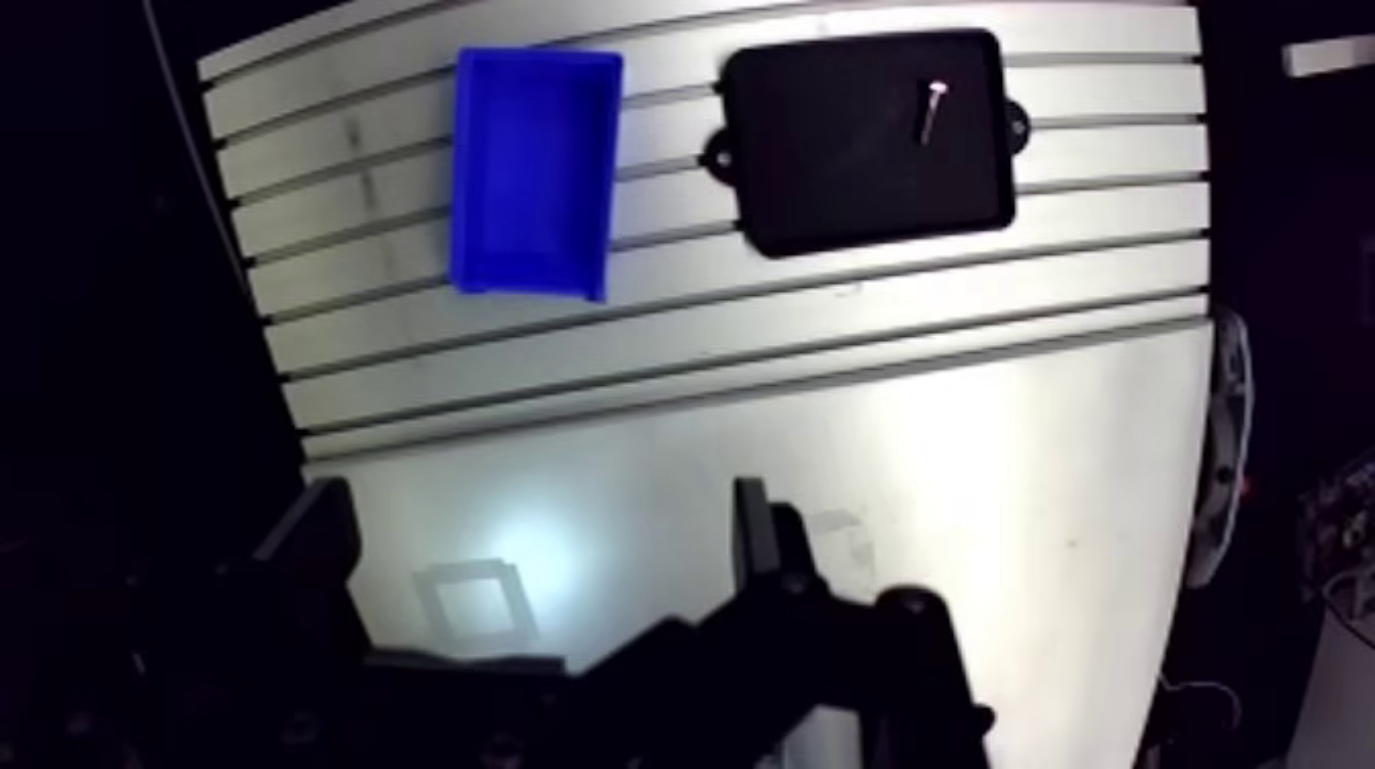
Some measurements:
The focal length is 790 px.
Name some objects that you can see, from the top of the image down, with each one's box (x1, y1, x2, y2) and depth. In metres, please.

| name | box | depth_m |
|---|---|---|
| black plastic tray | [708, 31, 1015, 258] | 0.523 |
| blue plastic bin | [450, 49, 622, 301] | 0.527 |

